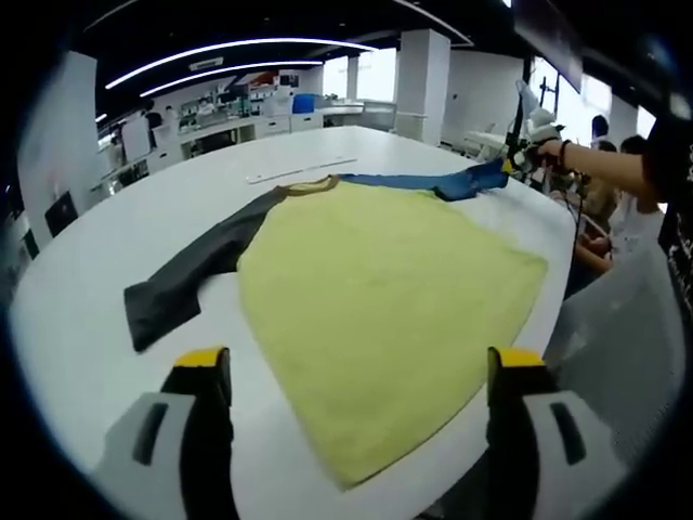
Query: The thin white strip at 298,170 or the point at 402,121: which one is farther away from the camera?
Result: My answer is the point at 402,121.
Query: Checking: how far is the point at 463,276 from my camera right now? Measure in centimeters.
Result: It's roughly 24.9 cm from the lens.
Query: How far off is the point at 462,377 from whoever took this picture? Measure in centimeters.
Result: It's roughly 15.5 cm from the lens.
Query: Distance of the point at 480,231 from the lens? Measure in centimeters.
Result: It's about 33.2 cm away.
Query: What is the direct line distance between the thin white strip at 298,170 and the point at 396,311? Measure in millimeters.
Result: Just about 447 mm.
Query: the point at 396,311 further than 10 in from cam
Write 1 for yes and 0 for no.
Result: 0
